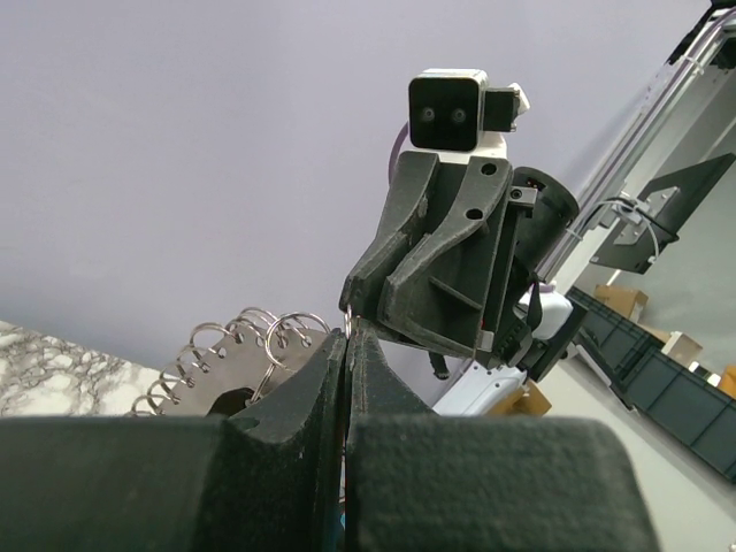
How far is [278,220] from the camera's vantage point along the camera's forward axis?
0.682 meters

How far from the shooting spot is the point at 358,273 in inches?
6.30

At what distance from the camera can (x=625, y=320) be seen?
8.159 ft

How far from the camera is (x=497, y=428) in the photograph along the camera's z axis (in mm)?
33

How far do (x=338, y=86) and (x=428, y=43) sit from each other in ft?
0.462

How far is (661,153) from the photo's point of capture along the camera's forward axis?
2584 mm

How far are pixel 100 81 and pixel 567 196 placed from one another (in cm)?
55.9

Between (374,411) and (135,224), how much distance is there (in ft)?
2.134

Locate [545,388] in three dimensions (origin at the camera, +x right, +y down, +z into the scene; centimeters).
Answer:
(106.7, 65.2, 276.3)

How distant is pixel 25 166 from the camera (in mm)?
564

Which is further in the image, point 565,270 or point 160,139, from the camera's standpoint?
point 565,270

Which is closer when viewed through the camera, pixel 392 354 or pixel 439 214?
pixel 439 214

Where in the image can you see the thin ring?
(346, 321)

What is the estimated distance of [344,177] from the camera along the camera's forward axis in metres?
0.681

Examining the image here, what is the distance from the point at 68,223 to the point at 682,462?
249.9 cm

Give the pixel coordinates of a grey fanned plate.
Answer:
(231, 366)

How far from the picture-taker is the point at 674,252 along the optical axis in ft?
8.948

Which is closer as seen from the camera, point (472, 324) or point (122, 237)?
point (472, 324)

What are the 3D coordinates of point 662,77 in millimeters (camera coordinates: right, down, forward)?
(486, -341, 745)
